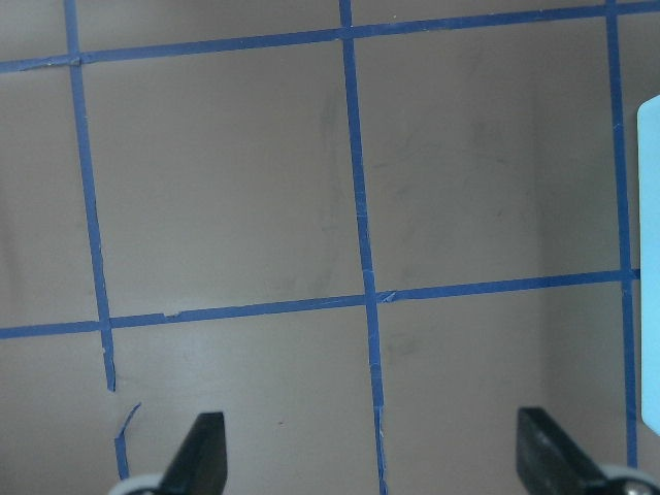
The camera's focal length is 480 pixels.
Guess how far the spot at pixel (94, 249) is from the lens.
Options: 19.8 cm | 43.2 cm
43.2 cm

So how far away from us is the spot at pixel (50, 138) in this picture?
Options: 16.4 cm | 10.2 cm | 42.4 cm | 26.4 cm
42.4 cm

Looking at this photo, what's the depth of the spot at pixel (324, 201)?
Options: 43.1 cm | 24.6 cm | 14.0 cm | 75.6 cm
43.1 cm

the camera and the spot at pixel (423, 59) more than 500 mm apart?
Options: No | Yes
No

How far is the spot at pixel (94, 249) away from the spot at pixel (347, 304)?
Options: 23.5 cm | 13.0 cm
23.5 cm

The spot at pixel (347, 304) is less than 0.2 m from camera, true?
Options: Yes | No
No

